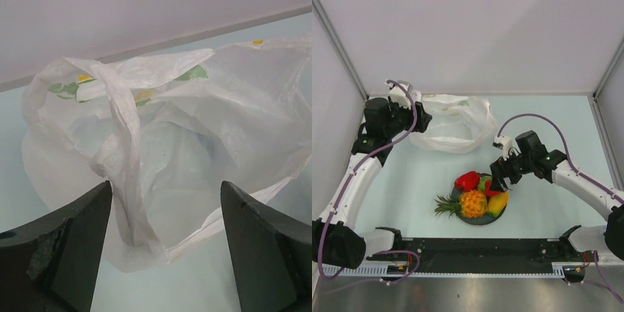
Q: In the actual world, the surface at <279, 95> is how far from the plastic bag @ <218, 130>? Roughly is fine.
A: Somewhere around 11 cm.
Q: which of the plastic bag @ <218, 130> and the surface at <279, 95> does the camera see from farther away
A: It would be the plastic bag @ <218, 130>.
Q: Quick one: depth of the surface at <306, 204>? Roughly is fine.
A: 46 cm from the camera.
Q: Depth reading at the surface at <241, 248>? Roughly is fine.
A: Maybe 11 cm.
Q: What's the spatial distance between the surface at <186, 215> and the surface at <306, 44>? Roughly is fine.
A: I get 29 cm.
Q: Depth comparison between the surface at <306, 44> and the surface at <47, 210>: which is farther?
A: Probably the surface at <47, 210>.
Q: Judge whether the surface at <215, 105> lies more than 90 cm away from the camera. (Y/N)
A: N
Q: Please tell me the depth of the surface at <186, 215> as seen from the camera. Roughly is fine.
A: About 43 cm.
